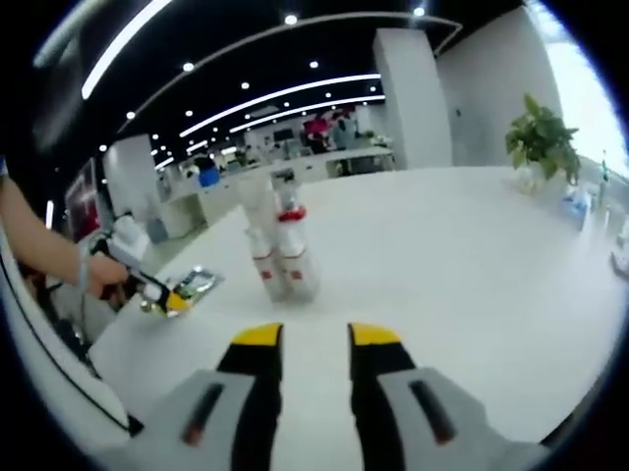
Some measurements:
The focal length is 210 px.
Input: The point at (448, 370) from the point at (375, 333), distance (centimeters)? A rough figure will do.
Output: 15
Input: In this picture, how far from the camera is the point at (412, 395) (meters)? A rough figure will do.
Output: 0.04
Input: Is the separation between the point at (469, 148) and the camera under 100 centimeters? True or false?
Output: false
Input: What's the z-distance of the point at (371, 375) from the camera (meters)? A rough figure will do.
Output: 0.06
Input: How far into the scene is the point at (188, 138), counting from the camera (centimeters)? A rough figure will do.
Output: 440
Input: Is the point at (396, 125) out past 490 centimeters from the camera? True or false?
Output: false
